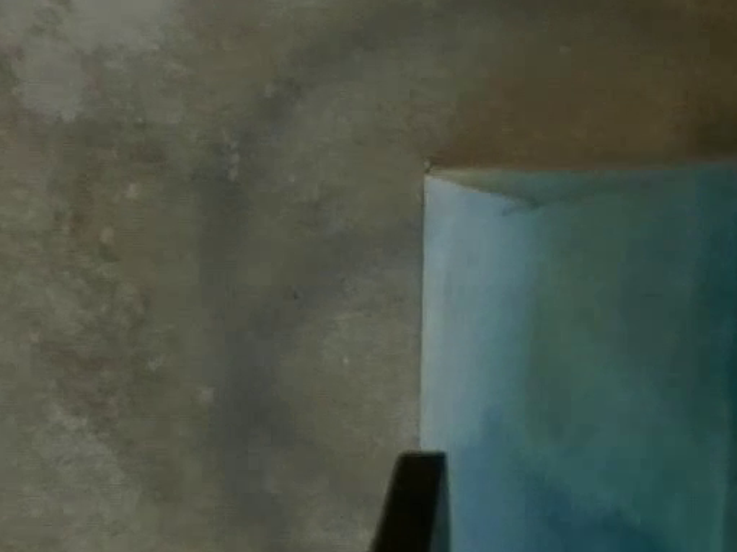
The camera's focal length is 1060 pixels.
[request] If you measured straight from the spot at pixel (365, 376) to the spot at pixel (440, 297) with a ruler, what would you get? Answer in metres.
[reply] 0.028 metres
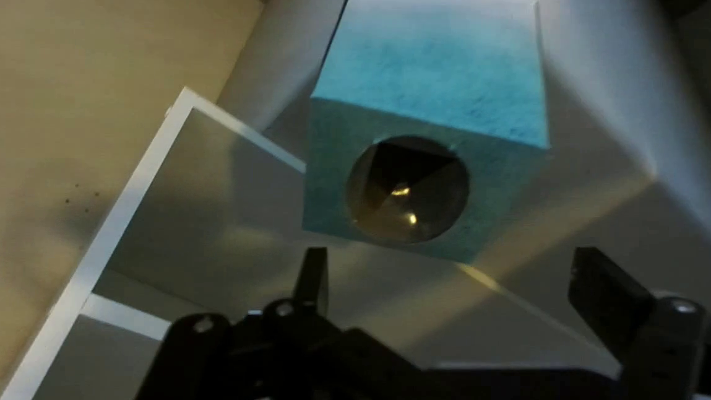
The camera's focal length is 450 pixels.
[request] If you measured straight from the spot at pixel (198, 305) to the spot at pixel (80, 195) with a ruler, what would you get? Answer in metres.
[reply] 0.239 metres
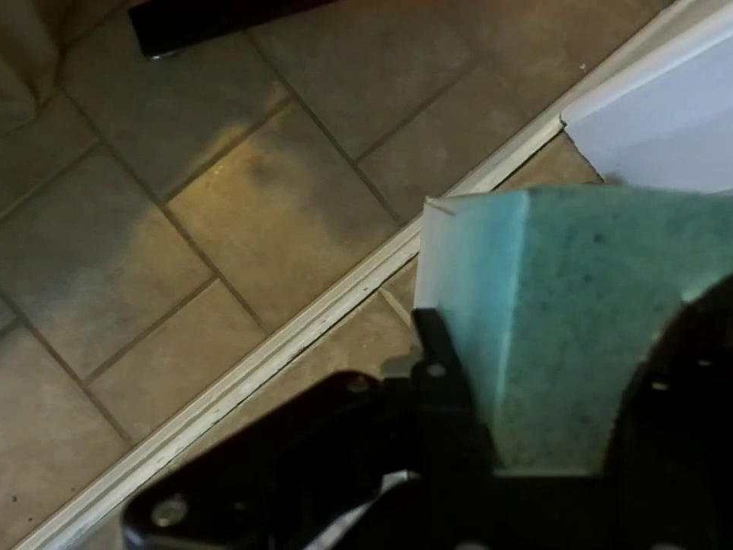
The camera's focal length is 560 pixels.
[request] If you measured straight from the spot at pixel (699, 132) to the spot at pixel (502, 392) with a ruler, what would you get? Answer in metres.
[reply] 0.489 metres
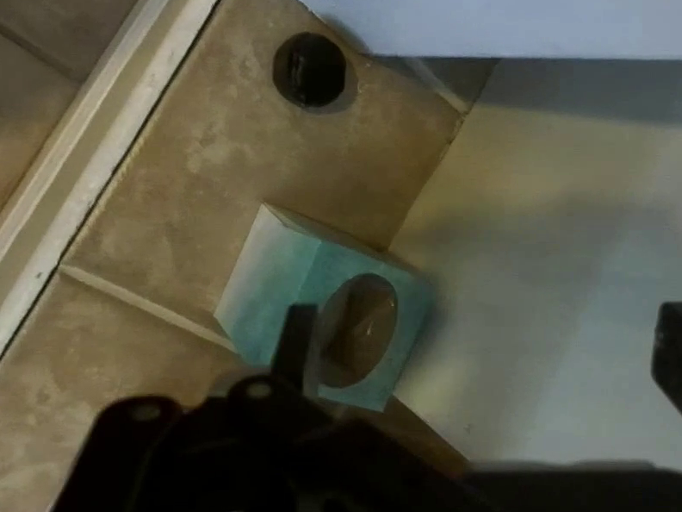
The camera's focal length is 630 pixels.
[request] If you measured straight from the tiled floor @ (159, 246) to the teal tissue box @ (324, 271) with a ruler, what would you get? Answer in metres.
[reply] 0.155 metres
